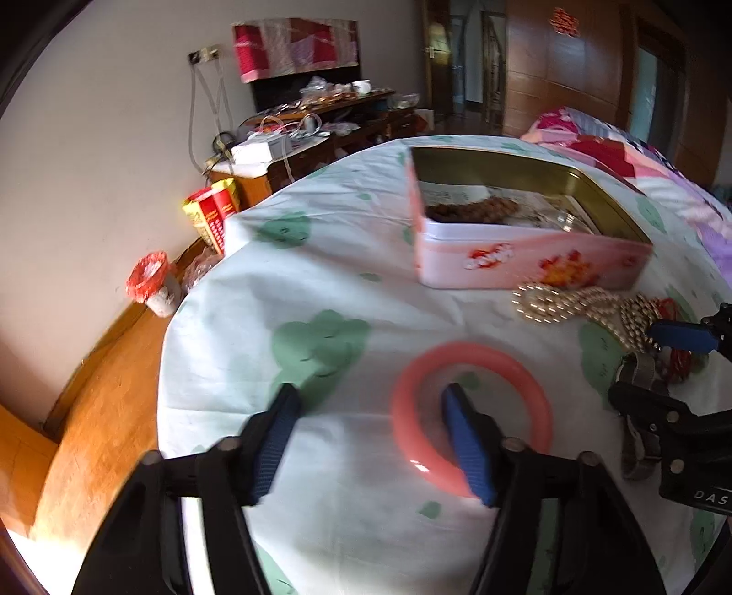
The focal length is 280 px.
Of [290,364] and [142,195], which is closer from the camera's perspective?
[290,364]

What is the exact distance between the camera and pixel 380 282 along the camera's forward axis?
166 mm

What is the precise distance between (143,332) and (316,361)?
1.30 metres

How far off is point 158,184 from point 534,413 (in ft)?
4.72

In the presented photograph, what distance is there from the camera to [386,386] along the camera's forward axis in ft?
0.40

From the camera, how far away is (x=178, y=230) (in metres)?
1.10

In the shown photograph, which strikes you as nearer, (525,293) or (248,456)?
(248,456)

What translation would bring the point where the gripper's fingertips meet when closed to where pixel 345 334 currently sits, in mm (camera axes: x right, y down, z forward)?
(-11, -25, 10)

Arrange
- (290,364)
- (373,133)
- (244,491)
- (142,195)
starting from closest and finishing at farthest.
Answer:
(244,491) < (290,364) < (142,195) < (373,133)

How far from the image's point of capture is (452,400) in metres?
0.10

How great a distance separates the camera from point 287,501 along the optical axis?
90 mm

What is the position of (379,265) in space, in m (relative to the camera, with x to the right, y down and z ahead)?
(0.007, -0.032, 0.180)

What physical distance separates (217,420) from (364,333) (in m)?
0.09

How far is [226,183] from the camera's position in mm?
1041

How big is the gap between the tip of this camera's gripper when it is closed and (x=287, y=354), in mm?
42

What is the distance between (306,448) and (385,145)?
371 mm

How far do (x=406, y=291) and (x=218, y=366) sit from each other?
115 mm

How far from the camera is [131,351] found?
913 mm

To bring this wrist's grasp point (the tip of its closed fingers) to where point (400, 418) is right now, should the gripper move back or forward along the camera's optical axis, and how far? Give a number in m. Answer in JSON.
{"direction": "back", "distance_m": 0.021}

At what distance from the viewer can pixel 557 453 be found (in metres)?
0.10

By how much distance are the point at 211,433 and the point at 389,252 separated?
0.513 feet

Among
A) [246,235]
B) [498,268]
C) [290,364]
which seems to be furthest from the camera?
[246,235]

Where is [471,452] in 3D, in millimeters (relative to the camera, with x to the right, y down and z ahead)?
(33, 44, 78)

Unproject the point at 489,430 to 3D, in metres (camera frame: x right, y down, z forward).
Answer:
(0.039, 0.038, 0.081)

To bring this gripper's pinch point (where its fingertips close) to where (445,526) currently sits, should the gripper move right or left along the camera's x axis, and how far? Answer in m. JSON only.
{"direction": "right", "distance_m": 0.029}

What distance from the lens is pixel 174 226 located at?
1069 millimetres

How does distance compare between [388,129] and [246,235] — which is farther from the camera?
[388,129]
